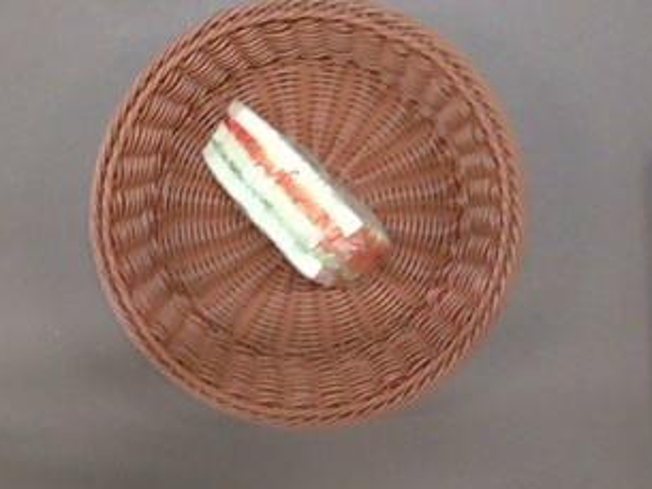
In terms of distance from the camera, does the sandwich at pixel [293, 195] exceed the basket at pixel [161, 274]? no
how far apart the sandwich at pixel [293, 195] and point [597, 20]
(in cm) Just about 26.9 cm.
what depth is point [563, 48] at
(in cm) I'd estimate 61.3 cm.
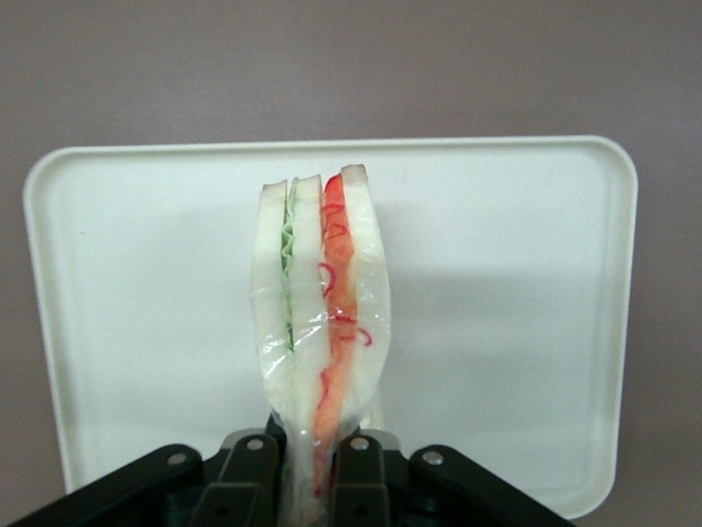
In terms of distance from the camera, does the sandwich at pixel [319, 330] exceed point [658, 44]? no
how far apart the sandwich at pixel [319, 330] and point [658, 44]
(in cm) Just about 29.6 cm.
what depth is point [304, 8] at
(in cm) I'd estimate 27.1 cm.
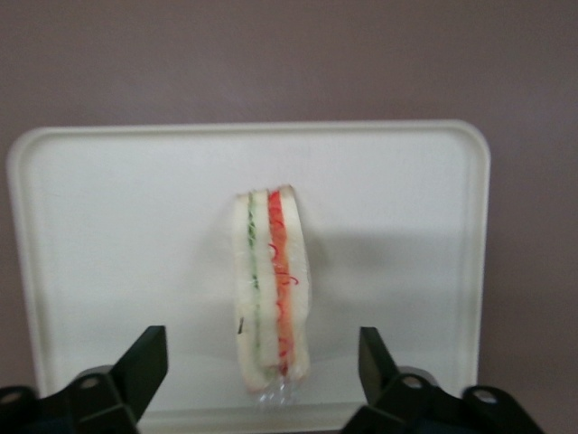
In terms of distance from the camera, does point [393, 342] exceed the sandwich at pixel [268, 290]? yes
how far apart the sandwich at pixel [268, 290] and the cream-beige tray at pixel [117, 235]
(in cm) Just about 14.4 cm.
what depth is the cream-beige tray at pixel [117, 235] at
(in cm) I'd estimate 28.5 cm.
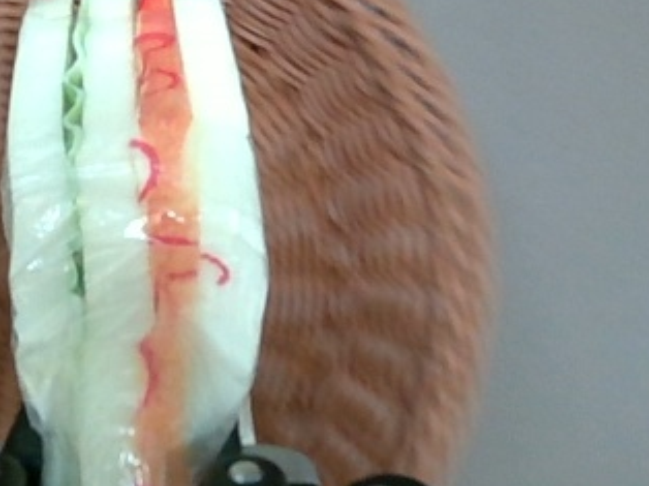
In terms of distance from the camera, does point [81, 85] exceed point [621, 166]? no
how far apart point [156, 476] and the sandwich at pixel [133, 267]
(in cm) Just about 3.2 cm.
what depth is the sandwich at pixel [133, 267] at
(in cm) I'd estimate 12.7 cm.
